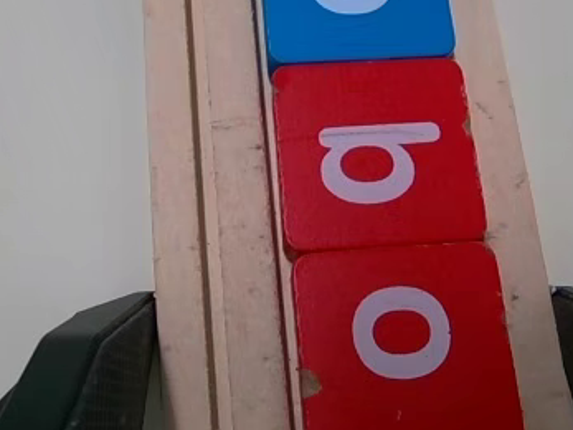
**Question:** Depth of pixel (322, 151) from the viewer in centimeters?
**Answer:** Somewhere near 9.5 centimeters.

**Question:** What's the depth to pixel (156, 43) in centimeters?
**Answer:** Estimated at 10.5 centimeters.

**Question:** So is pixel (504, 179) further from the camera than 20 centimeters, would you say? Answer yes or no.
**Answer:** no

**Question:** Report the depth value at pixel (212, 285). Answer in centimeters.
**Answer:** The depth is 9.3 centimeters.

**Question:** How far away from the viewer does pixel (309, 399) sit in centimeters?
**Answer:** That's 8.4 centimeters.

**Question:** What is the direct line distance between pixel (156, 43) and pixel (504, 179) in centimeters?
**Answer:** That's roughly 5.9 centimeters.

